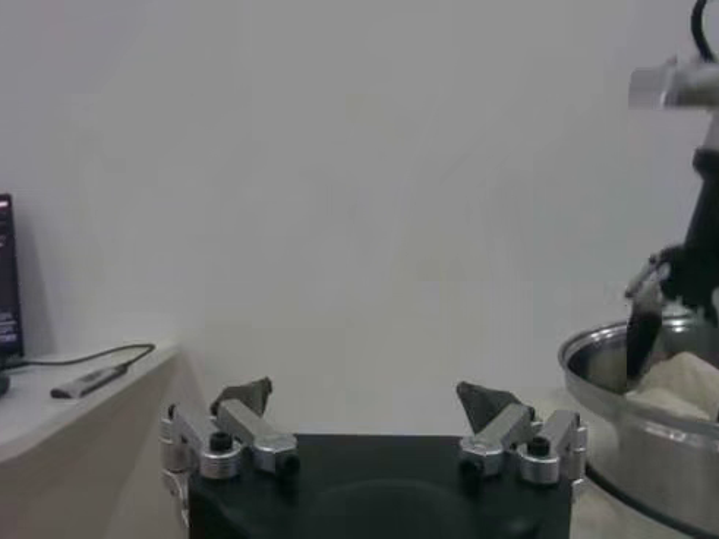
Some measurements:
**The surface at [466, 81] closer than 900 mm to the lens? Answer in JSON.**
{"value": true}

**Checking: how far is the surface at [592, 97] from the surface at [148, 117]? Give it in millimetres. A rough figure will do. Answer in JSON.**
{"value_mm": 643}

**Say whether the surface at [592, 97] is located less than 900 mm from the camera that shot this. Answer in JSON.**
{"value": true}

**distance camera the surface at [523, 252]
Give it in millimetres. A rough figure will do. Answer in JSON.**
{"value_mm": 696}

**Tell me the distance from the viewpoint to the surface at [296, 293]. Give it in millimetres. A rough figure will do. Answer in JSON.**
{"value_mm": 722}

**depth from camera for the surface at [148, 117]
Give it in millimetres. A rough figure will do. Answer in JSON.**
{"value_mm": 718}

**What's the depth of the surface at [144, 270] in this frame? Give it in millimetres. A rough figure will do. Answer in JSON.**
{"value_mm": 735}

